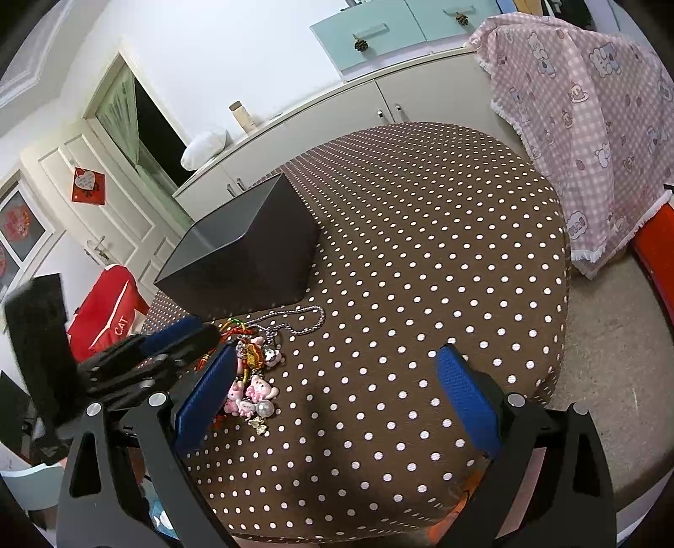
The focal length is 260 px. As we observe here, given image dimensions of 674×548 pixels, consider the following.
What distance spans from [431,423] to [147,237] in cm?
228.2

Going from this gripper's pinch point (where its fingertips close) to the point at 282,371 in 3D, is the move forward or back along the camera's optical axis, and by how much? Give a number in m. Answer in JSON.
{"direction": "forward", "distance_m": 0.030}

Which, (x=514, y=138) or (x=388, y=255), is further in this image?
(x=514, y=138)

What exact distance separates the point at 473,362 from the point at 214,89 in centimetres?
170.0

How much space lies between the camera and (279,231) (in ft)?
0.611

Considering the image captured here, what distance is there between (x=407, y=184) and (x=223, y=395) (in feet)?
0.742

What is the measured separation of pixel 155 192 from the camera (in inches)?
72.63

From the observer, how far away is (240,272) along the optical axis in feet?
0.575

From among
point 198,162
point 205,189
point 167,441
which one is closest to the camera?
point 167,441

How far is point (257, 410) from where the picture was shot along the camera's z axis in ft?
0.446

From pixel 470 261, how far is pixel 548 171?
84.4cm

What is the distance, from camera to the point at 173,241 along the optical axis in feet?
6.470

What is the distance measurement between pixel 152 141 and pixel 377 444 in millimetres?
2667

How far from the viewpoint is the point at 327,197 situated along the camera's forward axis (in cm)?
29.3

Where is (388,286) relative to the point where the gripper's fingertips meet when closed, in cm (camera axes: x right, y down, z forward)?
(3.2, -2.9, 3.5)

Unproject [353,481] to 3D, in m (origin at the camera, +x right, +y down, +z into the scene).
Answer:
(0.008, 0.097, 0.094)

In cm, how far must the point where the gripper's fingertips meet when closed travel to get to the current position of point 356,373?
2.1

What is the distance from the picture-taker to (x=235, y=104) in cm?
108.9

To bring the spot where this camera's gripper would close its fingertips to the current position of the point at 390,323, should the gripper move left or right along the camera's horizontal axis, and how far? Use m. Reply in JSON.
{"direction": "right", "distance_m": 0.030}

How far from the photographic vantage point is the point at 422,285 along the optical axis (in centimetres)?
15.1

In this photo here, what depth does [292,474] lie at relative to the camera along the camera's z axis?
0.350 feet

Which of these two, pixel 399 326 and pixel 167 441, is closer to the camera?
pixel 167 441

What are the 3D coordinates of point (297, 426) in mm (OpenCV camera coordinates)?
(-22, 85, 127)

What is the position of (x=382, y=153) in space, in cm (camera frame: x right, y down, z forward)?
(5.9, -15.7, 30.9)

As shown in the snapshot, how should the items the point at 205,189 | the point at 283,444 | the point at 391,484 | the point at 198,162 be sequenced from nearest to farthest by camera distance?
the point at 391,484
the point at 283,444
the point at 205,189
the point at 198,162

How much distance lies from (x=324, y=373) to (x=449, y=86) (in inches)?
38.42

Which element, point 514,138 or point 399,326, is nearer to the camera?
point 399,326
